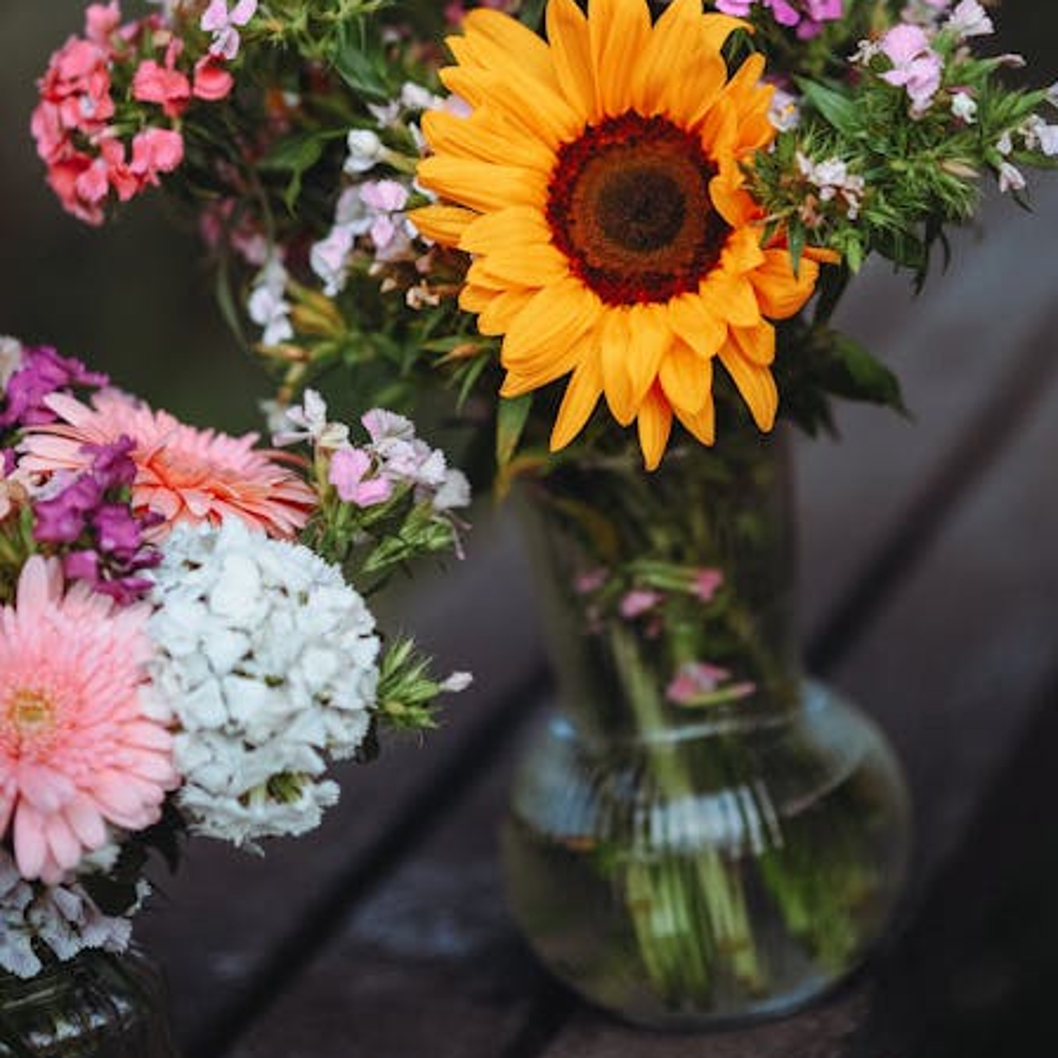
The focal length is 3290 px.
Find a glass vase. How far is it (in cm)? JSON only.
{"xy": [693, 752], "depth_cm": 93.1}
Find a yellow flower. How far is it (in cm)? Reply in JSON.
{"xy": [612, 209], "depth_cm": 82.6}
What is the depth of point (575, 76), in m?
0.829
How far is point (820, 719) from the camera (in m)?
0.966
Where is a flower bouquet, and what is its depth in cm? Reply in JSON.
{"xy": [591, 244], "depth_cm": 82.6}
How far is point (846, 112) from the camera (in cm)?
80.8
